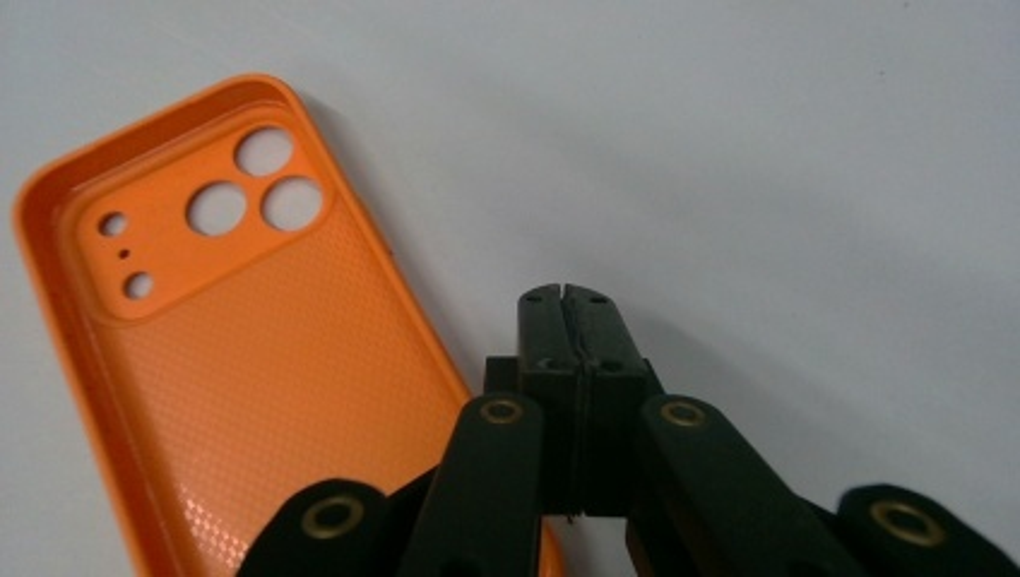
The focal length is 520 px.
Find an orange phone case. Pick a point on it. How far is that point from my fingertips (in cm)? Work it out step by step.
Where the fingertips would meet: at (550, 328), depth ≈ 11.2 cm
Orange phone case: at (263, 378), depth ≈ 12.6 cm
Forward = object depth - fingertip depth = 12.6 - 11.2 = 1.4 cm
Right of the fingertips ≈ -6.9 cm
Down from the fingertips ≈ 1.3 cm
Total distance = sqrt(forward^2 + right^2 + down^2) = sqrt(1.4^2 + (-6.9)^2 + 1.3^2) = 7.2 cm
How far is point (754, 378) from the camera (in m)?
0.124
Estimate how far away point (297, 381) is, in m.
0.126
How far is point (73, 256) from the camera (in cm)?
13.9
